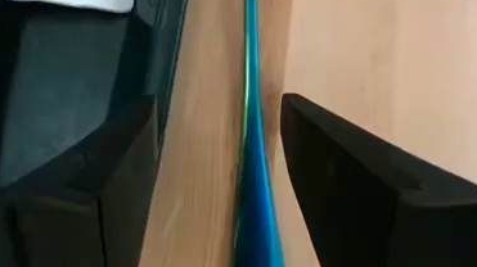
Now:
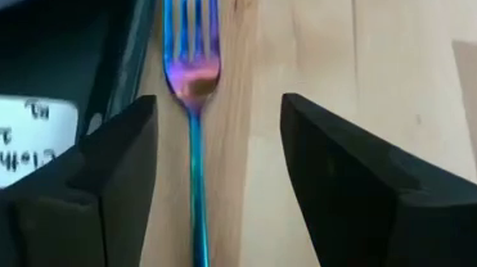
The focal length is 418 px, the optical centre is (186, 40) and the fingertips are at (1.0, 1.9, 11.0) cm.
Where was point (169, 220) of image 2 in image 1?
[225, 47]
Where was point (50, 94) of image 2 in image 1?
out of view
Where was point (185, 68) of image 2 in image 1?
out of view
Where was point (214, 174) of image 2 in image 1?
[265, 6]
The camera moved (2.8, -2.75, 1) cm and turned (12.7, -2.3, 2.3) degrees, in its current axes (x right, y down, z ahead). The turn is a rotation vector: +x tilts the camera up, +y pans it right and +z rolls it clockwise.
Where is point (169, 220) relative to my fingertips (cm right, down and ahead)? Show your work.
In image 1: (225, 47)
Lens distortion: small
Without the rotation = (225, 47) rotated by (-12.7, 2.3, -2.3) degrees = (246, 140)
Shift in y = 140 − 220 = -80 px
Pixels from centre = 140 − 40 = 100 px
Depth = (focal length × move down − pixels from centre × move ahead) ÷ shift = (418 × (-2.75) − 100 × 1) ÷ (-80) = (-1149.5 − 100) ÷ (-80) = -1249.5 ÷ (-80) = 15.6 cm
Right of the camera = (x − centre x) × depth ÷ focal length = (169 − 186) × 15.6 ÷ 418 = -0.6 cm
Down from the camera = (y − centre y) × depth ÷ focal length = (220 − 40) × 15.6 ÷ 418 = 6.7 cm
Offset = (right, down, depth) − fingertips = (-0.6, 6.7, 15.6) − (1.0, 1.9, 11.0) = (-1.6, 4.8, 4.6) cm
Between the fingers? no
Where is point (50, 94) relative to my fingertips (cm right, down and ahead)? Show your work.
In image 1: out of view, so can't triangulate
Depth by eye ≈ 17.1 cm
Right of the camera = (x − centre x) × depth ÷ focal length = (50 − 186) × 17.1 ÷ 418 = -5.6 cm
Down from the camera = (y − centre y) × depth ÷ focal length = (94 − 40) × 17.1 ÷ 418 = 2.2 cm
Offset = (right, down, depth) − fingertips = (-5.6, 2.2, 17.1) − (1.0, 1.9, 11.0) = (-6.6, 0.3, 6.1) cm
Between the fingers? no
